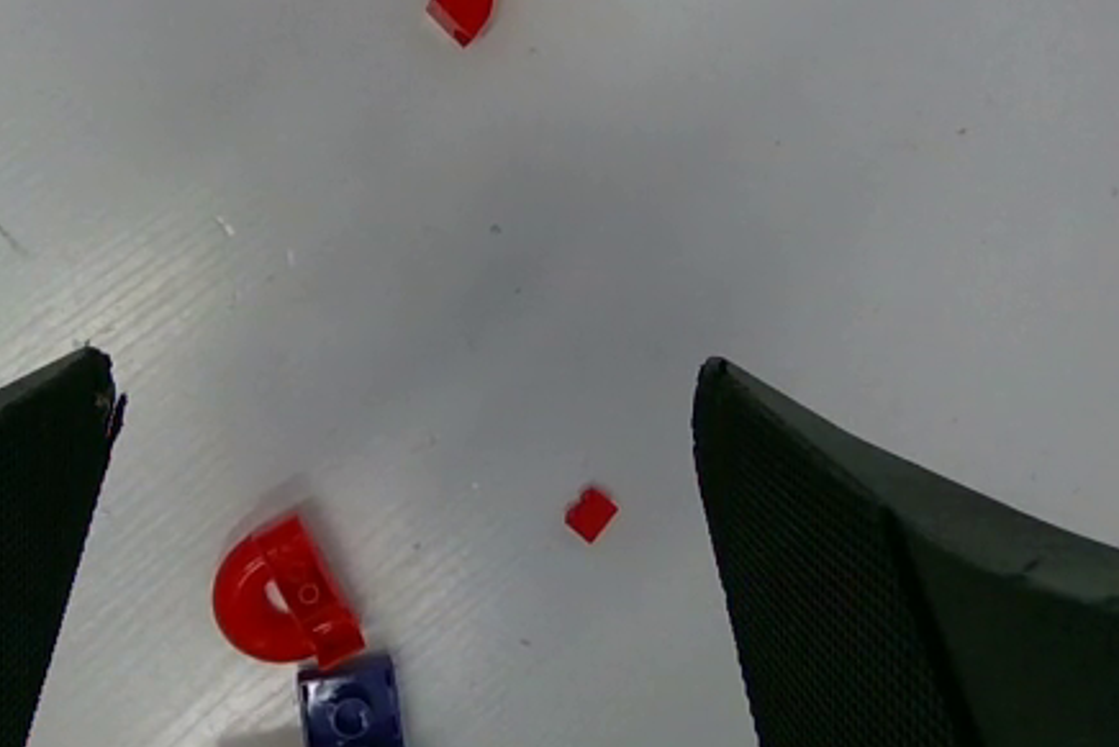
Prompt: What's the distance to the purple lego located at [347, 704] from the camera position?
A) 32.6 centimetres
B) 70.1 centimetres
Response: A

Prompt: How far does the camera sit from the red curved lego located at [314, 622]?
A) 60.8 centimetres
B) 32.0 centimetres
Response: B

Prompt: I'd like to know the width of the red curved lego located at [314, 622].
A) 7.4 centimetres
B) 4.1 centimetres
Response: B

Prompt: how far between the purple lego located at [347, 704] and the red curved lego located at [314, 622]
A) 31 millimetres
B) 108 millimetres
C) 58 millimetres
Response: A

